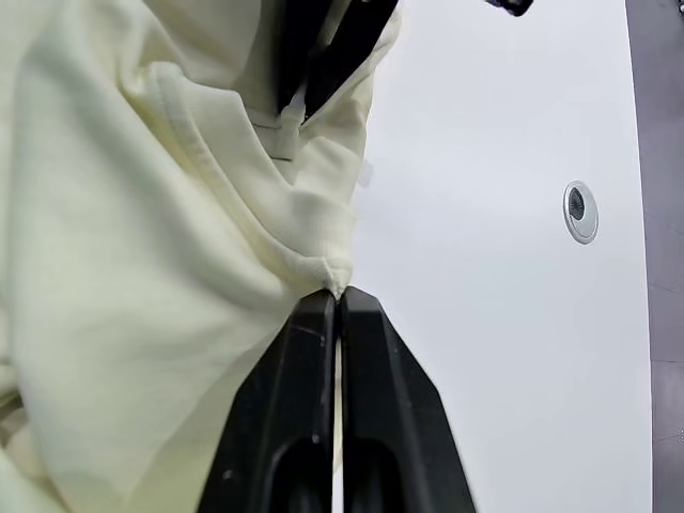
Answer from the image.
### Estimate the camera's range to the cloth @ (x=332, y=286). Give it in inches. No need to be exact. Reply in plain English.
The distance from the camera to the cloth @ (x=332, y=286) is 4 in.

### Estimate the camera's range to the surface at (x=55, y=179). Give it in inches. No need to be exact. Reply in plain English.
The distance from the camera to the surface at (x=55, y=179) is 4 in.

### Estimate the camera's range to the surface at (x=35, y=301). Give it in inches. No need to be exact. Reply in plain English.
The distance from the camera to the surface at (x=35, y=301) is 4 in.

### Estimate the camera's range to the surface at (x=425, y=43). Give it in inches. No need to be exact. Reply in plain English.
The distance from the camera to the surface at (x=425, y=43) is 9 in.

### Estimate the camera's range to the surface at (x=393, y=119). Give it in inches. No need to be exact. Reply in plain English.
The distance from the camera to the surface at (x=393, y=119) is 8 in.

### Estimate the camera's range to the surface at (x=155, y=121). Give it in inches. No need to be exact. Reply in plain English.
The distance from the camera to the surface at (x=155, y=121) is 5 in.

